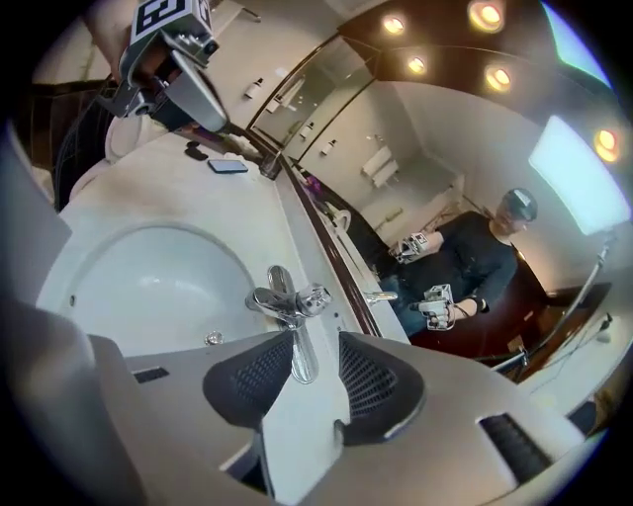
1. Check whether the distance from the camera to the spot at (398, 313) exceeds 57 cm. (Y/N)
Y.
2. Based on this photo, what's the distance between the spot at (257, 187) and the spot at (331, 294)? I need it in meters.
0.552 m.
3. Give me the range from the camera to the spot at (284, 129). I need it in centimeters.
135.8 cm.
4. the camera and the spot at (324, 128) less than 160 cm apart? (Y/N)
Y.
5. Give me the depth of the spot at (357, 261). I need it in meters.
0.874 m.
